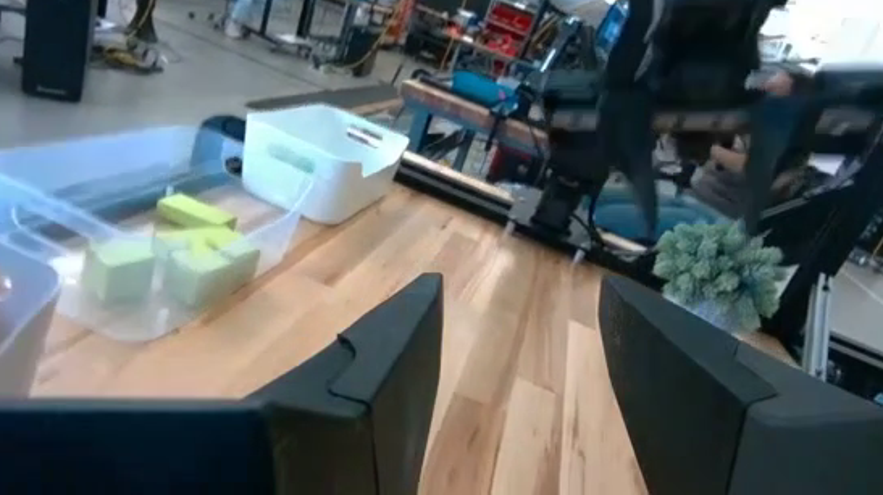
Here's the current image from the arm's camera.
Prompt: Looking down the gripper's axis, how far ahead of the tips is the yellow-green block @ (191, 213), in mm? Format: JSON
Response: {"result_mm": 329}

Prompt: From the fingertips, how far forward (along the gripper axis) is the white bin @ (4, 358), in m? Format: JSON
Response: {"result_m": 0.086}

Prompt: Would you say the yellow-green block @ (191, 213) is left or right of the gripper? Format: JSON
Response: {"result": "left"}

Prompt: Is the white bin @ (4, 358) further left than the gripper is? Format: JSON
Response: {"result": true}

